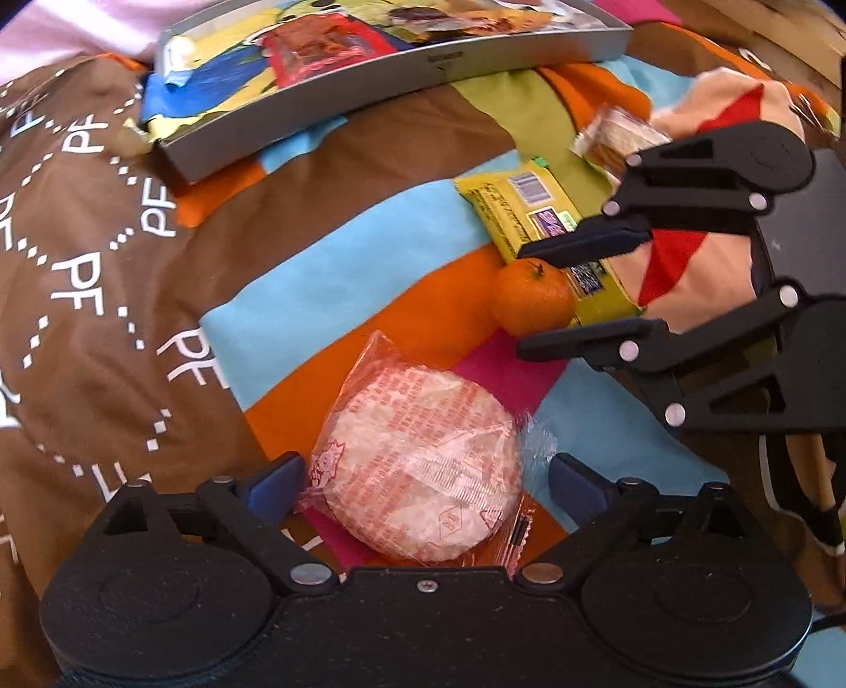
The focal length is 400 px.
Quick check: the mandarin wider than 0.016 m?
=> Yes
Tell me the distance from the viewpoint to the grey tray.
=> Roughly 0.180 m
Does the mandarin or the yellow snack packet sit farther from the camera?
=> The yellow snack packet
